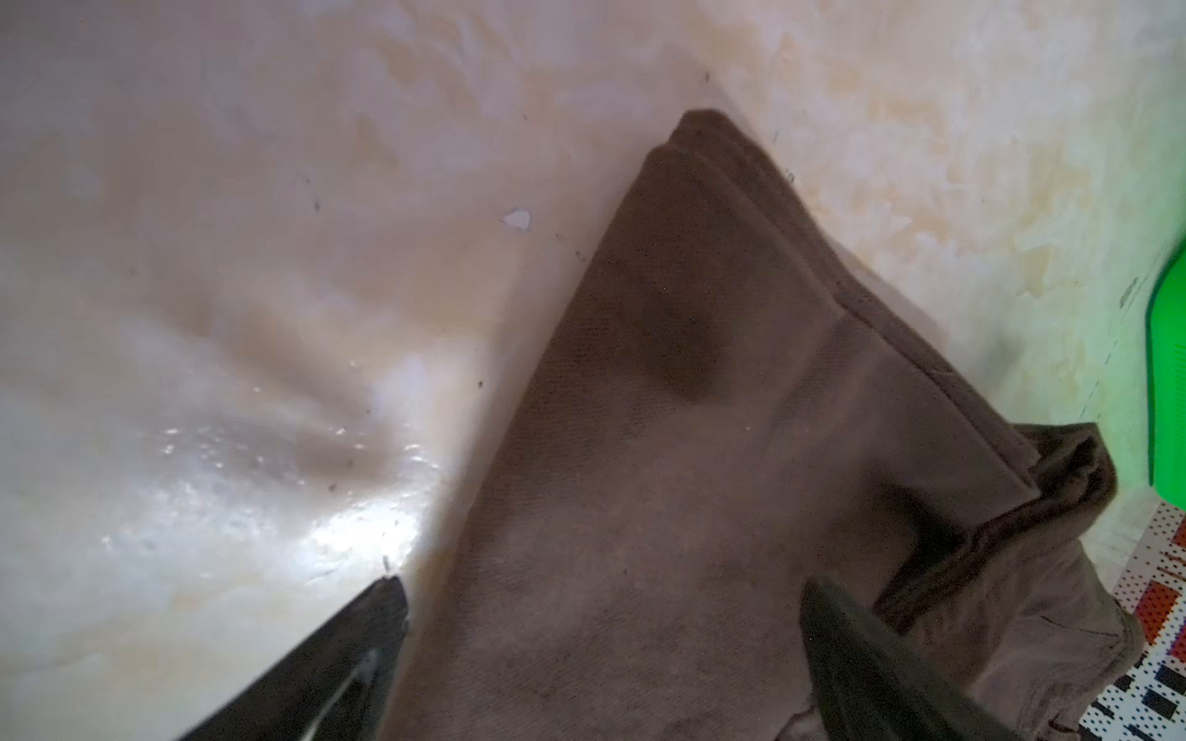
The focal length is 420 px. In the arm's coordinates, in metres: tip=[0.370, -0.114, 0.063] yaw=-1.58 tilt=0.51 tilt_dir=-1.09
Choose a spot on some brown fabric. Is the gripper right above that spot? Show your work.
Brown fabric: pixel (747, 438)
Spot straight below the gripper: (543, 509)
Error right in the image: about 0.073 m
Error up in the image: about 0.013 m
Image right, in the arm's axes = (cos(yaw), sin(yaw)) = (cos(-1.58), sin(-1.58)) = (-0.009, -1.000)
Image up, in the arm's axes = (-sin(yaw), cos(yaw)) = (1.000, -0.009)
Move = error right * image right + error up * image up = 0.073 * (-0.009, -1.000) + 0.013 * (1.000, -0.009) = (0.012, -0.073) m
New position = tip + move = (0.370, -0.114) + (0.012, -0.073) = (0.382, -0.187) m
Length of the move = sqrt(0.012^2 + (-0.073)^2) = 0.074 m
Lined up (within 0.02 m)? 0.074 >= 0.02, so no
